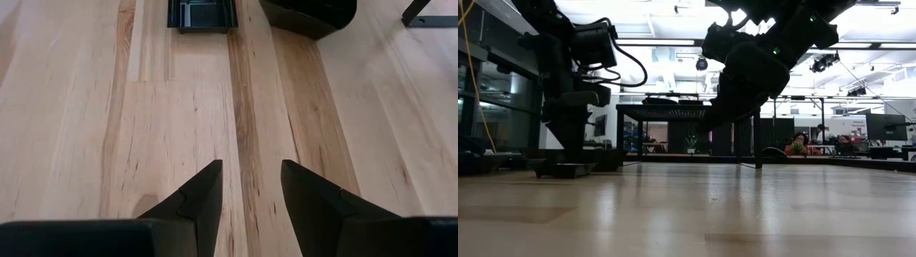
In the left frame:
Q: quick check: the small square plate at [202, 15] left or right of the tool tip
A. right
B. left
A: B. left
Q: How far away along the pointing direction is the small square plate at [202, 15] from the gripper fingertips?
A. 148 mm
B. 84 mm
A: A. 148 mm
